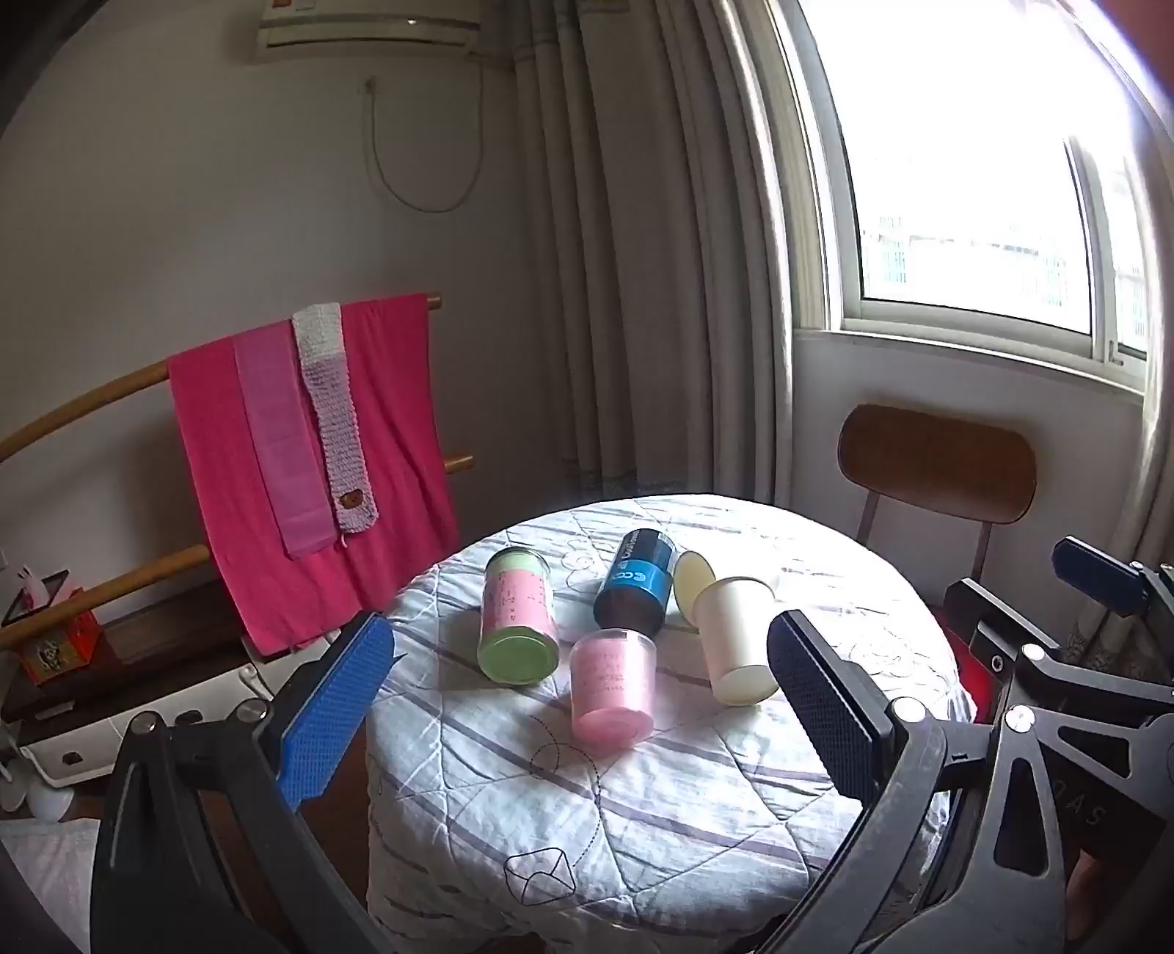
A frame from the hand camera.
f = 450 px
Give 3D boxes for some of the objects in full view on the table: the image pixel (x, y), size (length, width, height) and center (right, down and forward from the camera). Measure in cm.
1. pink cup: [613, 671]; [6.6, 5.8, 5.8]; [1.9, 15.5, 29.2] cm

